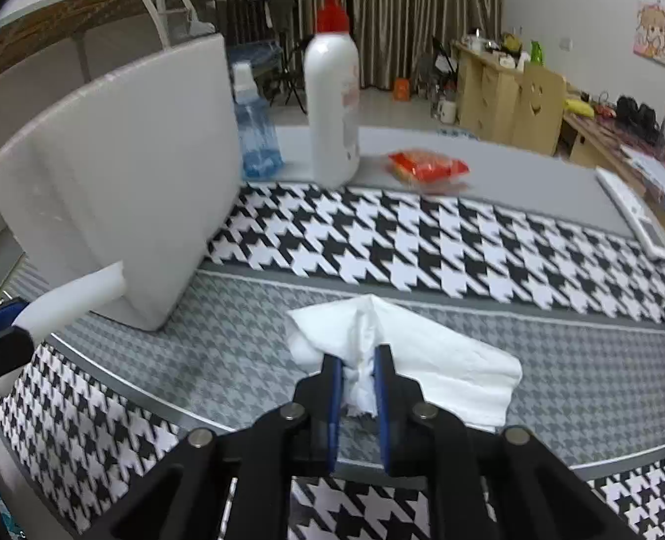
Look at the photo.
how far away is the houndstooth worktop near 456,245 from the camera in this shot
[cm] Use a full sentence.
The houndstooth worktop near 456,245 has a depth from the camera of 22.3 cm.
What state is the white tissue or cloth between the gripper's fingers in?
Pinched and bunched up
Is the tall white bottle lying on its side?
No, it is standing up.
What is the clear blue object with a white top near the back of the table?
A bottle
Depth to the point at 227,134, please. [cm] Tell me briefly.
The point at 227,134 is at a depth of 23.0 cm.
i need the depth for the white pump bottle near 332,102
[cm] Use a full sentence.
From the viewpoint of this photo, the white pump bottle near 332,102 is 22.0 cm away.
Tell me how far into the scene the point at 207,278 sits, measured from the camera. [cm] Use a full sentence.
The camera sees the point at 207,278 at a depth of 21.8 cm.
